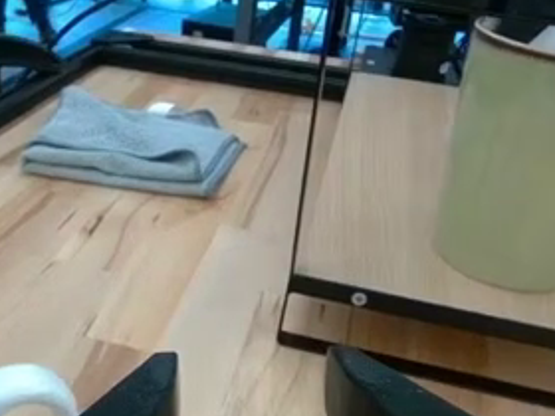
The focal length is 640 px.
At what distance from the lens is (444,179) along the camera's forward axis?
0.36 meters

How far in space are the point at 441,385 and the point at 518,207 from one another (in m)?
0.10

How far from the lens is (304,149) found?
607mm

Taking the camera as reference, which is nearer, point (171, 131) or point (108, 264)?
point (108, 264)

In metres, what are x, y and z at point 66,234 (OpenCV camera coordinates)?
(-0.142, 0.018, 0.417)

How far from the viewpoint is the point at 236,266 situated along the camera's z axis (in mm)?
412

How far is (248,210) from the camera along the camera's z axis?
1.584 feet

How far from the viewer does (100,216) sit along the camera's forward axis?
0.45 m

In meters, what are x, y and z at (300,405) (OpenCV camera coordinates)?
(0.011, 0.096, 0.310)

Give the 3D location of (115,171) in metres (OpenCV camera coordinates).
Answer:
(-0.125, -0.028, 0.489)

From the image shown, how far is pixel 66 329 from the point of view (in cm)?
33.2

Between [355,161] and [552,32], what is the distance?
158 mm

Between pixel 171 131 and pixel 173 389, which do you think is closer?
pixel 173 389

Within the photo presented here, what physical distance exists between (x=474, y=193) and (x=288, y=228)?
0.526 ft

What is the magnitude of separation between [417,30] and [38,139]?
41.2 centimetres

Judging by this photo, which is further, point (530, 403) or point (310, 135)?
point (310, 135)

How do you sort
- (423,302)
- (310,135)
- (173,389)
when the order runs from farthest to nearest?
1. (310,135)
2. (423,302)
3. (173,389)

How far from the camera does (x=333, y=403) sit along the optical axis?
101mm

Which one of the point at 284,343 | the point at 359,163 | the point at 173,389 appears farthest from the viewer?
the point at 359,163

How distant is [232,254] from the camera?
1.392ft

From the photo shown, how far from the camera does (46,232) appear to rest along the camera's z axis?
1.364 feet

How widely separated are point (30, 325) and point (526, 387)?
0.27 metres

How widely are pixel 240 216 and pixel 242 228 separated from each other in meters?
0.02
